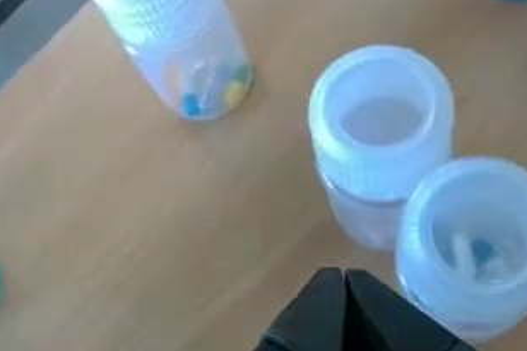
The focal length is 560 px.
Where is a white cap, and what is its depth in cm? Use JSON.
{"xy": [384, 95], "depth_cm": 12.4}
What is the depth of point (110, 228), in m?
0.186
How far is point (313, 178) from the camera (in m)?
0.179
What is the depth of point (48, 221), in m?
0.191
